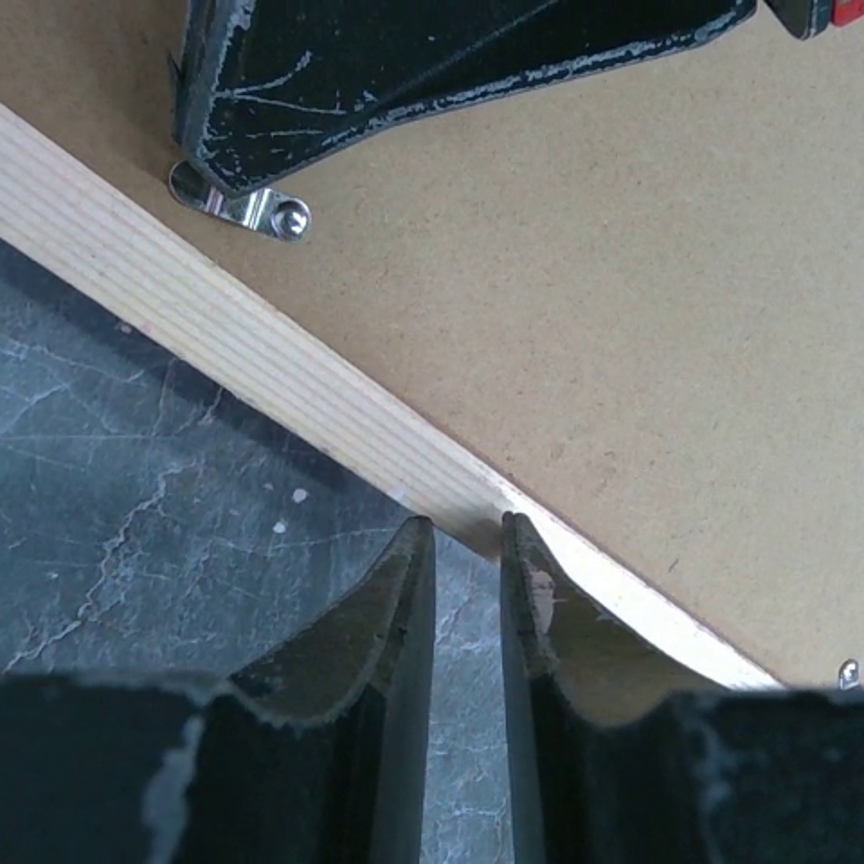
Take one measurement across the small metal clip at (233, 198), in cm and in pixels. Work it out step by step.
True size ≈ 2.3 cm
Opposite edges: (169, 176), (308, 225)
Size in the image = sqrt((308 - 169)^2 + (225 - 176)^2) = 147 px
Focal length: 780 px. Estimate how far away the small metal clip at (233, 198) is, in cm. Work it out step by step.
Depth = focal length * true size / size in the image = 780 * 2.3 / 147 = 12.2 cm
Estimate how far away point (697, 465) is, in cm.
18.4
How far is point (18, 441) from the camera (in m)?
0.131
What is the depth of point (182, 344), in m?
0.121
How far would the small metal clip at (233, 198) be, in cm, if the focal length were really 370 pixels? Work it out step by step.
Depth = focal length * true size / size in the image = 370 * 2.3 / 147 = 5.8 cm
